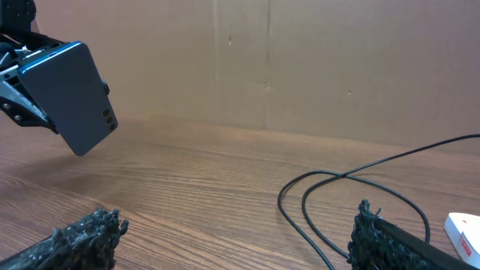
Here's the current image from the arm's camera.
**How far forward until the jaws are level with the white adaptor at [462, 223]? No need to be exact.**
0.16 m

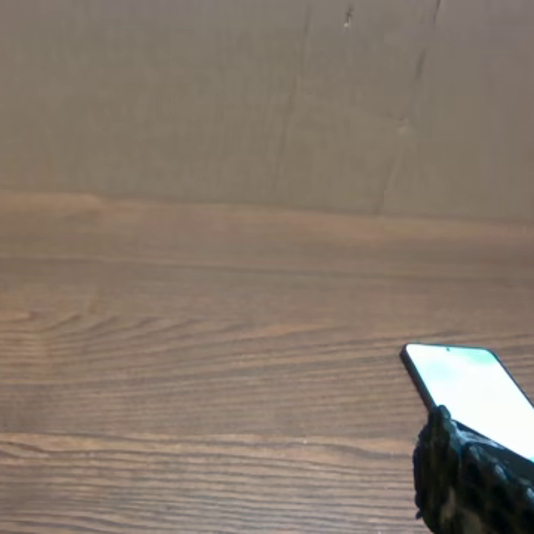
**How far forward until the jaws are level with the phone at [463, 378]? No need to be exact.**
0.22 m

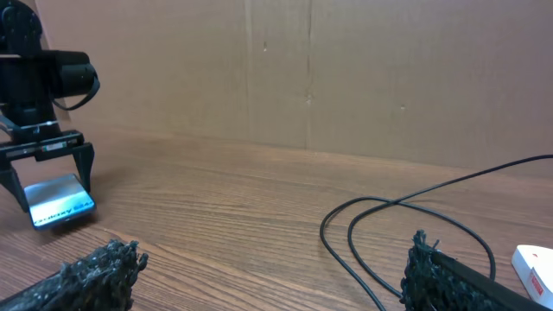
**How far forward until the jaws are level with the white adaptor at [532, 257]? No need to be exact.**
0.16 m

